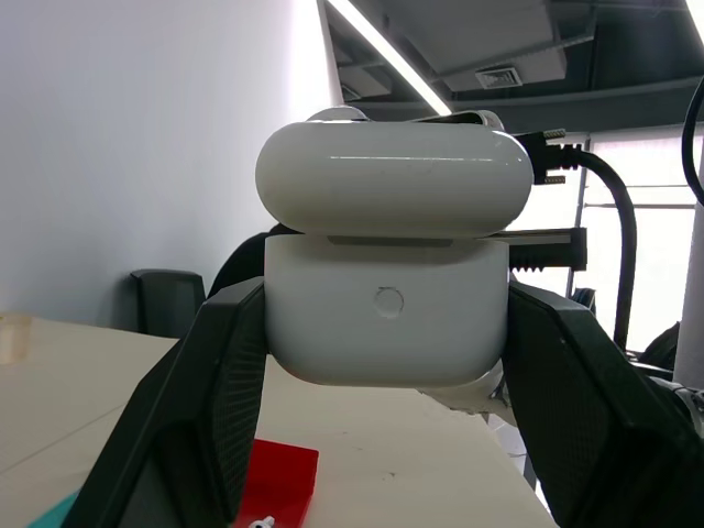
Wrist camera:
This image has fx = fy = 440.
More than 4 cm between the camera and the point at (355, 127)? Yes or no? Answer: Yes.
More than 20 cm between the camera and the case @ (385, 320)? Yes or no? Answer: No.
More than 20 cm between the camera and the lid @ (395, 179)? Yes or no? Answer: No.
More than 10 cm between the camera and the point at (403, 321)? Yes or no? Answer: No.
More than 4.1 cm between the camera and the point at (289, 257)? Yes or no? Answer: Yes.
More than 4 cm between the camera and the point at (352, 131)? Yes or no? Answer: Yes.
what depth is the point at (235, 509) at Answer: 7.0 cm, roughly.
